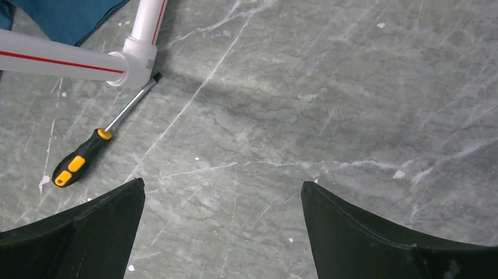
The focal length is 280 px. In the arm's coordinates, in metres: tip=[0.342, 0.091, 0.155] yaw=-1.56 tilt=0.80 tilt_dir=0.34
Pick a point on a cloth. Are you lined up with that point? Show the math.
Cloth: at (68, 19)
Where the gripper would land if it went straight down: (272, 153)
Offset right in the image ≈ -0.252 m
Offset up in the image ≈ 0.156 m
Image right, in the arm's axes = (cos(yaw), sin(yaw)) = (cos(-1.56), sin(-1.56)) = (0.011, -1.000)
Image up, in the arm's axes = (-sin(yaw), cos(yaw)) = (1.000, 0.011)
Move = offset right * image right + offset up * image up = -0.252 * (0.011, -1.000) + 0.156 * (1.000, 0.011) = (0.153, 0.254) m
Target = tip + move = (0.342, 0.091) + (0.153, 0.254) = (0.495, 0.345) m
Length of the move = sqrt(0.153^2 + 0.254^2) = 0.297 m
Lined up (within 0.02 m)? 0.297 >= 0.02, so no
